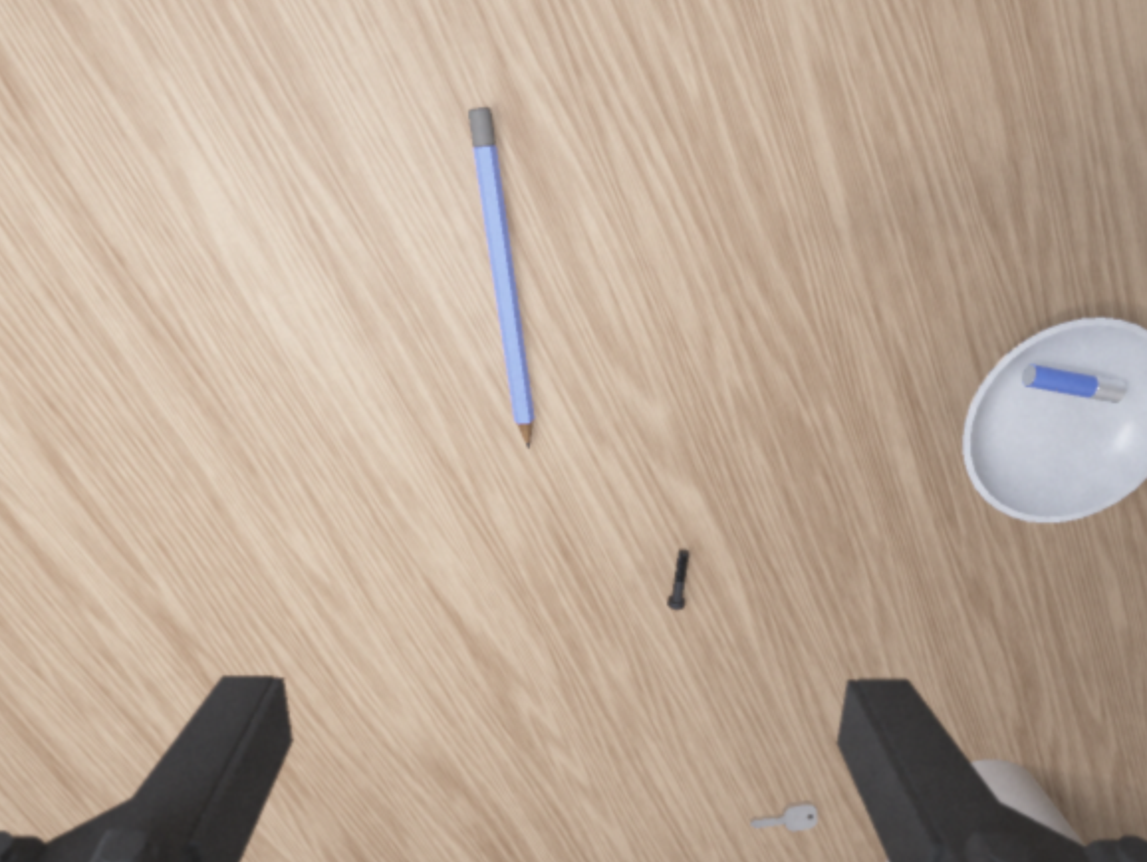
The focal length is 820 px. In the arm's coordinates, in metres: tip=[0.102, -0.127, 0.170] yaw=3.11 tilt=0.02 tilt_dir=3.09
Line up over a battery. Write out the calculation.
Battery: pixel (1074, 384)
Going straight down, the gripper lands at: (551, 328)
Offset right in the picture: about 0.235 m
Offset up in the picture: about -0.022 m
Picture right, in the arm's axes = (cos(yaw), sin(yaw)) = (cos(3.11), sin(3.11)) = (-1.000, 0.032)
Picture up, in the arm's axes = (-sin(yaw), cos(yaw)) = (-0.032, -1.000)
Move = offset right * picture right + offset up * picture up = 0.235 * (-1.000, 0.032) + (-0.022) * (-0.032, -1.000) = (-0.234, 0.030) m
New position = tip + move = (0.102, -0.127) + (-0.234, 0.030) = (-0.132, -0.097) m
Length of the move = sqrt((-0.234)^2 + 0.030^2) = 0.236 m
Lined up already (within 0.02 m)? 0.236 >= 0.02, so no
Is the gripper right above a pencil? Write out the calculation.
Pencil: pixel (503, 267)
Going straight down, the gripper lands at: (551, 328)
Offset right in the picture: about -0.021 m
Offset up in the picture: about 0.029 m
Picture right, in the arm's axes = (cos(yaw), sin(yaw)) = (cos(3.11), sin(3.11)) = (-1.000, 0.032)
Picture up, in the arm's axes = (-sin(yaw), cos(yaw)) = (-0.032, -1.000)
Move = offset right * picture right + offset up * picture up = -0.021 * (-1.000, 0.032) + 0.029 * (-0.032, -1.000) = (0.020, -0.030) m
New position = tip + move = (0.102, -0.127) + (0.020, -0.030) = (0.122, -0.157) m
Length of the move = sqrt(0.020^2 + (-0.030)^2) = 0.036 m
Lined up (within 0.02 m)? 0.036 >= 0.02, so no
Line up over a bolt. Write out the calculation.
Bolt: pixel (679, 580)
Going straight down, the gripper lands at: (551, 328)
Offset right in the picture: about 0.064 m
Offset up in the picture: about -0.127 m
Picture right, in the arm's axes = (cos(yaw), sin(yaw)) = (cos(3.11), sin(3.11)) = (-1.000, 0.032)
Picture up, in the arm's axes = (-sin(yaw), cos(yaw)) = (-0.032, -1.000)
Move = offset right * picture right + offset up * picture up = 0.064 * (-1.000, 0.032) + (-0.127) * (-0.032, -1.000) = (-0.060, 0.129) m
New position = tip + move = (0.102, -0.127) + (-0.060, 0.129) = (0.042, 0.002) m
Length of the move = sqrt((-0.060)^2 + 0.129^2) = 0.142 m
Lined up already (within 0.02 m)? 0.142 >= 0.02, so no
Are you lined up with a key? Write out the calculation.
Key: pixel (790, 817)
Going straight down, the gripper lands at: (551, 328)
Offset right in the picture: about 0.139 m
Offset up in the picture: about -0.288 m
Picture right, in the arm's axes = (cos(yaw), sin(yaw)) = (cos(3.11), sin(3.11)) = (-1.000, 0.032)
Picture up, in the arm's axes = (-sin(yaw), cos(yaw)) = (-0.032, -1.000)
Move = offset right * picture right + offset up * picture up = 0.139 * (-1.000, 0.032) + (-0.288) * (-0.032, -1.000) = (-0.130, 0.292) m
New position = tip + move = (0.102, -0.127) + (-0.130, 0.292) = (-0.028, 0.165) m
Length of the move = sqrt((-0.130)^2 + 0.292^2) = 0.320 m
Lined up (within 0.02 m)? 0.320 >= 0.02, so no
